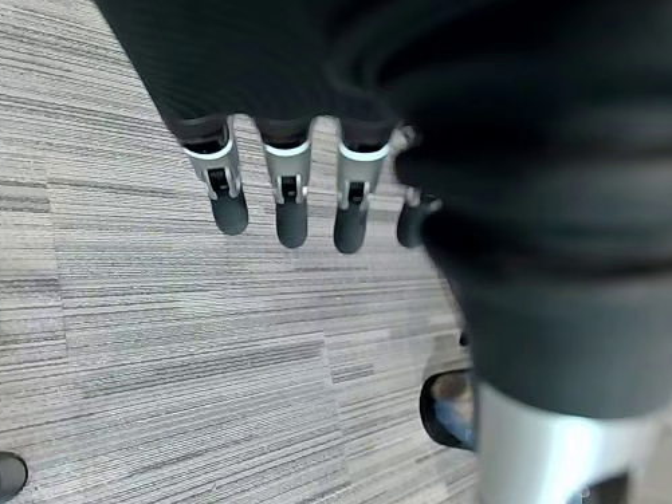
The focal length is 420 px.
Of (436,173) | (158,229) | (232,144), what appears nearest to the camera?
(436,173)

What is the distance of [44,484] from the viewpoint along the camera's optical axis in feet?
1.639

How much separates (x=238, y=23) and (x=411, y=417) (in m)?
0.896

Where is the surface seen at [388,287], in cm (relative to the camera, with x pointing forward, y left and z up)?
(92.1, -11.6, -8.0)

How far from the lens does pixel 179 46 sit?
7.6 cm

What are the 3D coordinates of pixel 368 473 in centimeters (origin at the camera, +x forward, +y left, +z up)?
(75.8, -6.1, -42.5)

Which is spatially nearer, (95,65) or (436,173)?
(436,173)

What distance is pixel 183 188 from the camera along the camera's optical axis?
0.711 m

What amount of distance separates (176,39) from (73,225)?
626 millimetres

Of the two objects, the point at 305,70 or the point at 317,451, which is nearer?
the point at 305,70

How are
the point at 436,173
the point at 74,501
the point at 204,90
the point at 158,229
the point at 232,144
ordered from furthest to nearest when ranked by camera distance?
the point at 158,229, the point at 74,501, the point at 232,144, the point at 204,90, the point at 436,173

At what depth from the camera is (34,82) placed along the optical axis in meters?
0.633

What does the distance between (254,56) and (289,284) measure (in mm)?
709

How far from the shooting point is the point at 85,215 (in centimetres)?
61.6

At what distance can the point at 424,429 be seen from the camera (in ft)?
2.849

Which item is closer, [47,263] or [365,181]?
[365,181]

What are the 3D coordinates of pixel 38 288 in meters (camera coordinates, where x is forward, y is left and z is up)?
(0.559, 0.384, -0.050)

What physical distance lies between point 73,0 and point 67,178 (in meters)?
0.290

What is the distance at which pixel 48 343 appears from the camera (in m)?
0.546

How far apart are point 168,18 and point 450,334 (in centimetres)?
100.8

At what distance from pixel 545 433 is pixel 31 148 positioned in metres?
0.720

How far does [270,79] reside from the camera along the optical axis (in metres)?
0.081

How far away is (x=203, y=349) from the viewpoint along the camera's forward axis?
653 millimetres
